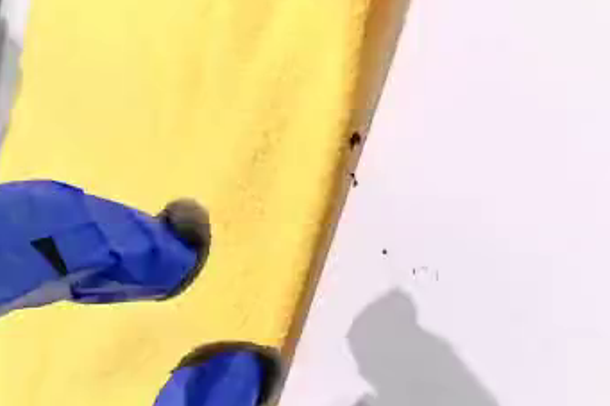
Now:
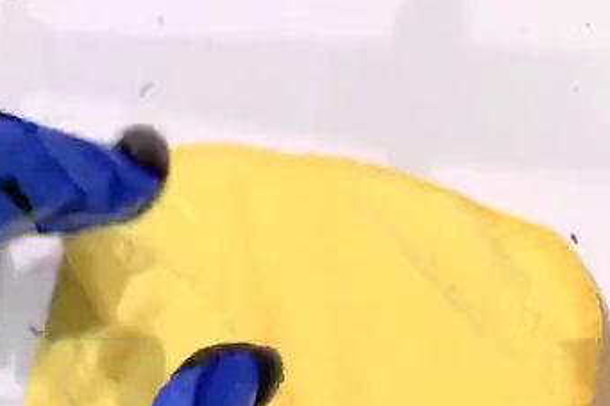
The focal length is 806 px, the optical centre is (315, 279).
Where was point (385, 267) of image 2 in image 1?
out of view
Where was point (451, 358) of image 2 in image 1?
[249, 6]
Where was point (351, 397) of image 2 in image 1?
[178, 84]
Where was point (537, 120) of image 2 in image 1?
out of view
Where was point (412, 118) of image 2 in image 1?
out of view
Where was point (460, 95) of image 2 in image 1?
out of view
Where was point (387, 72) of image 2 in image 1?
out of view
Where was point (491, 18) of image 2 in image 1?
out of view
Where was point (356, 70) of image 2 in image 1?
out of view
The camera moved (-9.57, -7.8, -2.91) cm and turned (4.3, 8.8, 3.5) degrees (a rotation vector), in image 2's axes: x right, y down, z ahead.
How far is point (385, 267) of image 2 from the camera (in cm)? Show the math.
Match in image 1: out of view, so can't triangulate
Estimated depth ≈ 26.6 cm
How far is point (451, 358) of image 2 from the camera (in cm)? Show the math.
Match in image 1: (249, 6)
Lens distortion: small
Corrected for the turn = (249, 6) rotated by (-4.3, -8.8, -3.5) degrees = (110, 74)
Disparity in x = 110 - 451 = -341 px
Pixels from centre = 110 - 315 = -205 px
Depth = (focal length × move right - pixels from centre × move ahead) / disparity = (806 × (-9.57) - (-205) × (-2.91)) / (-341) = (-7713.42 - 596.55) / (-341) = -8309.97 / (-341) = 24.4 cm
